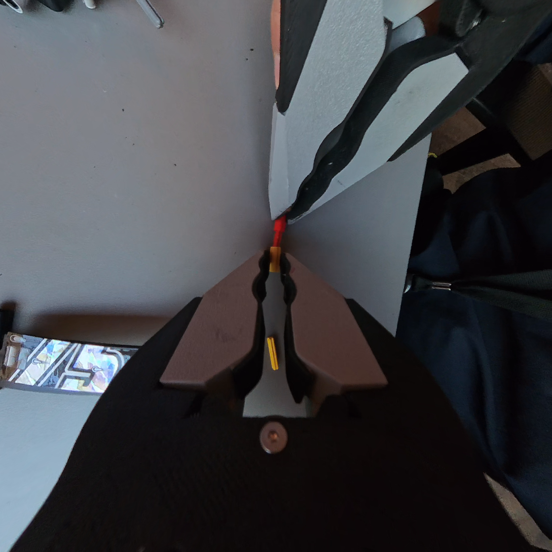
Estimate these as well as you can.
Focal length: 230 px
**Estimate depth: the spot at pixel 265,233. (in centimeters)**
15.3 centimeters

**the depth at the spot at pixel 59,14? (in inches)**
4.1 inches

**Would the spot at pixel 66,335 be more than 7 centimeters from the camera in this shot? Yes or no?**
yes

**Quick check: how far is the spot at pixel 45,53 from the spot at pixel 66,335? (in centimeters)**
13.2 centimeters

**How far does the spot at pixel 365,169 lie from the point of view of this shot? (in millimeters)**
118 millimeters

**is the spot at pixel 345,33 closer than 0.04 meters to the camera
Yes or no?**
no

